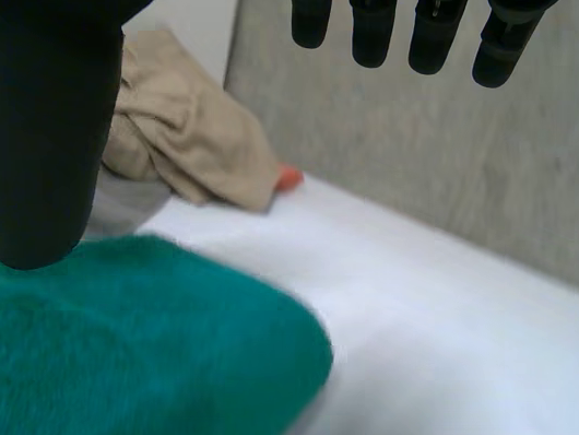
Q: What is the depth value of the beige garment seen at (x=180, y=131)?
A: 20.4 inches
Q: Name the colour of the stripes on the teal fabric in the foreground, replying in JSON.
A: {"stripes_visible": false, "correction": "The teal fabric looks plain, with no stripes."}
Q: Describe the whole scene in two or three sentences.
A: A teal fabric item and a crumpled tan cloth lie on a white surface, with a small orange-red object peeking out by the tan cloth. Black gripper fingers show along the top and left edges, and a greyish floor is visible beyond the white surface.
Q: The point at (x=366, y=115) — depth?
A: 29.4 inches
Q: Tell me if the point at (x=378, y=132) is farther away than the point at (x=172, y=114). (yes/no)
A: Yes
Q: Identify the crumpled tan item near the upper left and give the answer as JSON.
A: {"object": "piece of cloth or a garment"}
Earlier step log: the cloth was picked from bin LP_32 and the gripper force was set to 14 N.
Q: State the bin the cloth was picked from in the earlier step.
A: The cloth was picked from bin LP_32.
